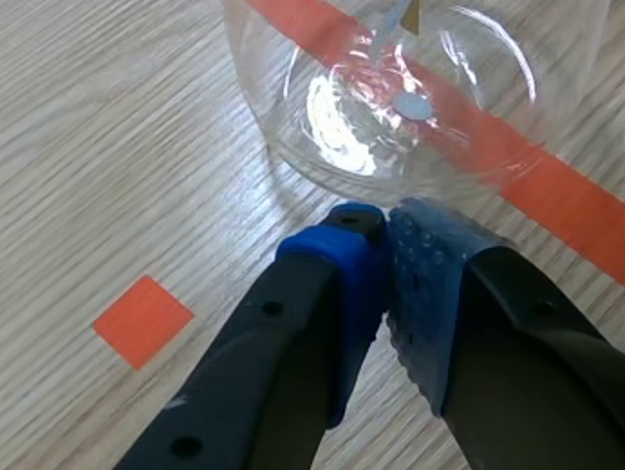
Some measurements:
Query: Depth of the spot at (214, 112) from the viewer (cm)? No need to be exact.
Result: 21 cm
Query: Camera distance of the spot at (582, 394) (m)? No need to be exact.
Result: 0.07 m
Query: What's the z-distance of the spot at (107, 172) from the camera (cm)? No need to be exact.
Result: 21 cm
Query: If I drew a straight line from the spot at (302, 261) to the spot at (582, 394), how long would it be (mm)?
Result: 45 mm
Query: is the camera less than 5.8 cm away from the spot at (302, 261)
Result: no
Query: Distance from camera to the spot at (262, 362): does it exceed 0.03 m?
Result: yes
